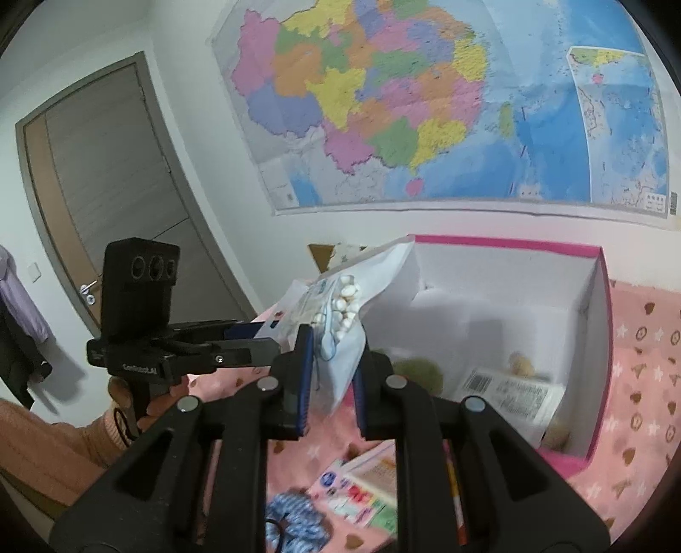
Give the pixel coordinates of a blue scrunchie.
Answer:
(293, 523)

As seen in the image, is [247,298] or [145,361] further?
[247,298]

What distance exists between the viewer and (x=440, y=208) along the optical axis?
378 millimetres

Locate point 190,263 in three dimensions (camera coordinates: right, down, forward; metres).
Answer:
(-0.778, -0.024, 1.312)

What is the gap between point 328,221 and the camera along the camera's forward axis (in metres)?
0.616

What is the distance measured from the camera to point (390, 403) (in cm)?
7.2

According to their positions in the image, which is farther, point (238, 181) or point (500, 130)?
point (238, 181)

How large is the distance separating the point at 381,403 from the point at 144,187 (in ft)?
4.948

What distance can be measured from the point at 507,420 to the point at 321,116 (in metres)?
0.539

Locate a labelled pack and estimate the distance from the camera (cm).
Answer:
[515,391], 17.8 cm

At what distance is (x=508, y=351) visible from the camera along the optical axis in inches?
10.12

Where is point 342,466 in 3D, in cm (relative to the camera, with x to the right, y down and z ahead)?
(1.2, 18.7, 19.4)

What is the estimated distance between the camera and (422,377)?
0.235m

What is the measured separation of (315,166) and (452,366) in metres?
0.468

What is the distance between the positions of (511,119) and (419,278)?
0.947 ft

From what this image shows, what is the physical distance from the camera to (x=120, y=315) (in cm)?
14.5

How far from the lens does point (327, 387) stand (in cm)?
10.7

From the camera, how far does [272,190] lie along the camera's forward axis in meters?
0.734

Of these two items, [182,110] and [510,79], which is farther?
[182,110]

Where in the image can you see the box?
(596,306)
